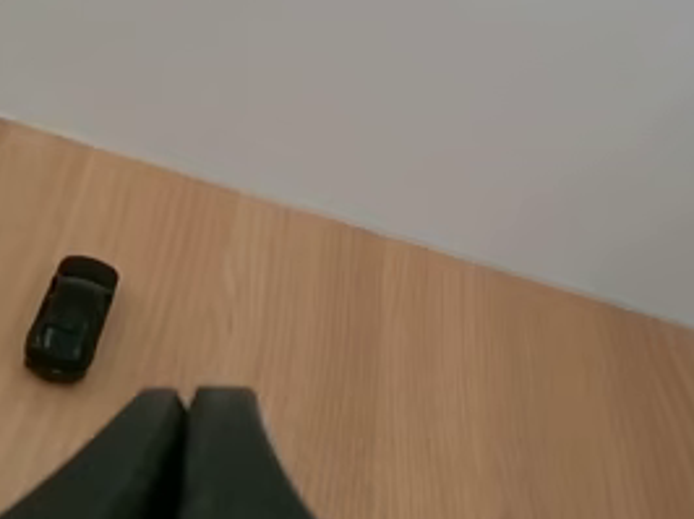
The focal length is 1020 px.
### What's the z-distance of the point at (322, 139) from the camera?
~519 millimetres.

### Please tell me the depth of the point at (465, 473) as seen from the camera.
~459 millimetres.

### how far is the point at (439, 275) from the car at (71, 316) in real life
~210 millimetres.

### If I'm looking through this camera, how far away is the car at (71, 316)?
~418 millimetres.

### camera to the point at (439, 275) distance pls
~549 millimetres.

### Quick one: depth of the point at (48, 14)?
~478 millimetres.

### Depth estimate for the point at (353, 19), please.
~471 millimetres.

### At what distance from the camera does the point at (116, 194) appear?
~508 millimetres.

